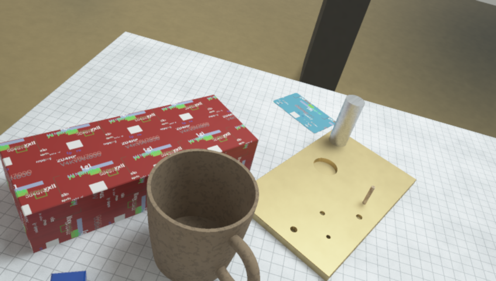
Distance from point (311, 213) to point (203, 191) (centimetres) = 12.4
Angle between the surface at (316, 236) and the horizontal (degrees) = 0
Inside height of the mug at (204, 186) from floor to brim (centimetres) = 8.0
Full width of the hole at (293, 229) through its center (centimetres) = 0.8
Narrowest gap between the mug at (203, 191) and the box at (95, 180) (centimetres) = 1.8
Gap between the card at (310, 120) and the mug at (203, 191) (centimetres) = 21.8
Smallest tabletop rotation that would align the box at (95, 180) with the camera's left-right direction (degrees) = 36
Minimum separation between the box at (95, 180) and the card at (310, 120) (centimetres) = 12.3
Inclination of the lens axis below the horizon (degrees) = 39
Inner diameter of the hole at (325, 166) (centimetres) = 3.1
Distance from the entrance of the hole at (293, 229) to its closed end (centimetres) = 0.6
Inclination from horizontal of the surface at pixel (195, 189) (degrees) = 84
